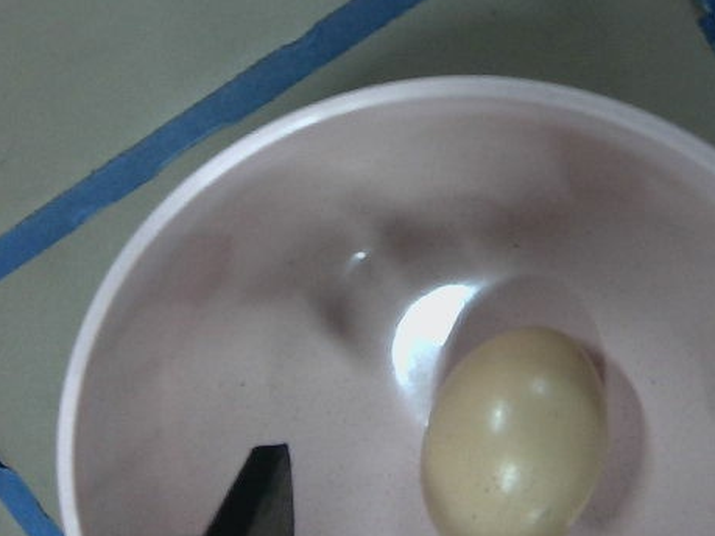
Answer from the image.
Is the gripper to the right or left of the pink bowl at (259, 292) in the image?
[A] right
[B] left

[A]

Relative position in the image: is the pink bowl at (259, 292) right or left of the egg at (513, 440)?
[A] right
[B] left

[B]

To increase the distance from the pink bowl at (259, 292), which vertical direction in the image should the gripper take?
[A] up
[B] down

[B]

